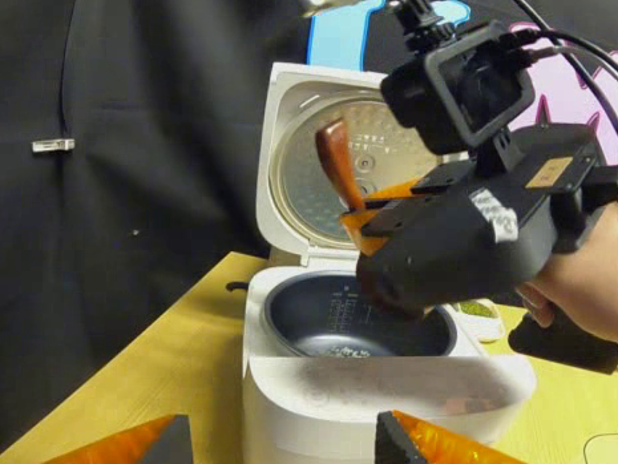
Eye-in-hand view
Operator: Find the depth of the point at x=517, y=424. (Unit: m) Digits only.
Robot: 0.437
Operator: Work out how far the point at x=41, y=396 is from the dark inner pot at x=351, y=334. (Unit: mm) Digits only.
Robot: 817
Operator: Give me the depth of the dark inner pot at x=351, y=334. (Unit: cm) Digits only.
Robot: 53.3
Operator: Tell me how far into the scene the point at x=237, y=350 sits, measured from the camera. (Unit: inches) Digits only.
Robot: 21.7
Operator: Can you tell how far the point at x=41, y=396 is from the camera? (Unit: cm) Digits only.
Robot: 81.4
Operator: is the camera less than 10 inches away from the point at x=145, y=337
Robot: nope
